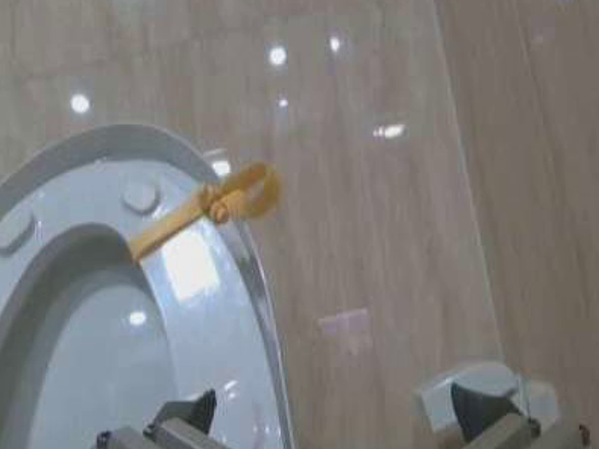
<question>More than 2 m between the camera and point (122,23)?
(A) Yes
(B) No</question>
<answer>(B)</answer>
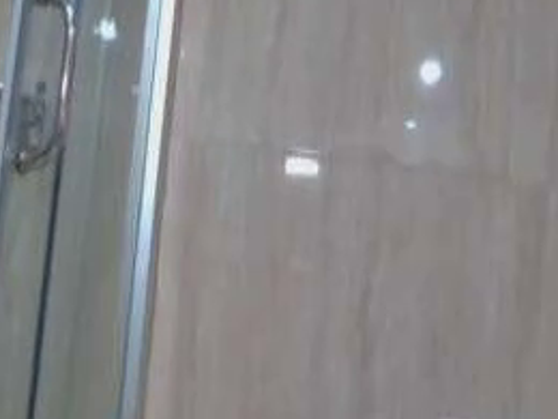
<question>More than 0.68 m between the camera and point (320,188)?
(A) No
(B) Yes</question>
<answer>(B)</answer>
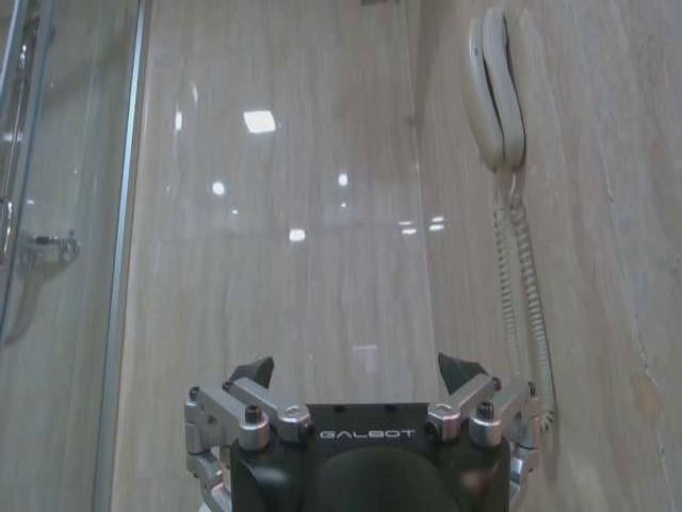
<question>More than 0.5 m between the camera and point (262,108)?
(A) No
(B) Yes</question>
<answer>(B)</answer>
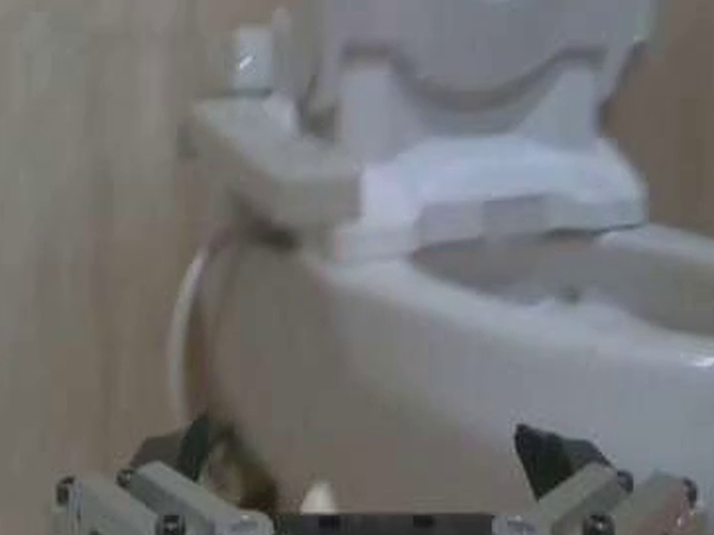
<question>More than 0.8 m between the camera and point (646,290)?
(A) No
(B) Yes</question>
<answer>(A)</answer>
